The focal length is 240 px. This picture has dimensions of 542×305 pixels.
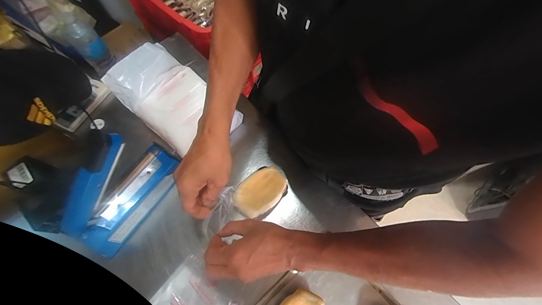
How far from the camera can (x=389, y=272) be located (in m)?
0.27

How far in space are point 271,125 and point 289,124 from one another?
6.18 inches

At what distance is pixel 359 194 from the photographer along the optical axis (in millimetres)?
413

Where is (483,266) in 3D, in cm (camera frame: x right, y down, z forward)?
(19.5, 10.5, 22.1)

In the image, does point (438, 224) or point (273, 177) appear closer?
point (438, 224)

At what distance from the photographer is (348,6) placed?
0.18 m

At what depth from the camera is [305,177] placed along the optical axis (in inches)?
19.85

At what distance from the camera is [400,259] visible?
26.7cm

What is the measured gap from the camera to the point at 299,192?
492 millimetres

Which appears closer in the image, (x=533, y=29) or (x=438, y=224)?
(x=533, y=29)

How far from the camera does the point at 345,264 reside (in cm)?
29.8

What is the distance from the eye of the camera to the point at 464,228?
0.26 meters

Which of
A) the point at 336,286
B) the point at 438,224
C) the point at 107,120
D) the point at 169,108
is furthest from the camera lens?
the point at 107,120

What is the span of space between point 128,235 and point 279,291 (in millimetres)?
302

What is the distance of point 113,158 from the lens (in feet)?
1.15

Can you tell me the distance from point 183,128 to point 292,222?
0.29 m

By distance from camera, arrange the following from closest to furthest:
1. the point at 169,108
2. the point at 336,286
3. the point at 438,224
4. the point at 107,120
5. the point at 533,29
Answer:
1. the point at 533,29
2. the point at 438,224
3. the point at 336,286
4. the point at 169,108
5. the point at 107,120

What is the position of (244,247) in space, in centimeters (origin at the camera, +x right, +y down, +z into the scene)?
(-3.6, 12.5, 32.0)

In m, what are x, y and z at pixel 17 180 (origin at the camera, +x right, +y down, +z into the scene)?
(-0.481, 0.054, 0.458)

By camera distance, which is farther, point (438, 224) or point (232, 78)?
point (232, 78)

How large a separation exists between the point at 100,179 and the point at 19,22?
28.45 inches

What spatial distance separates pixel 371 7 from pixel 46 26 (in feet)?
3.37

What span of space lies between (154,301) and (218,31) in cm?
44.9
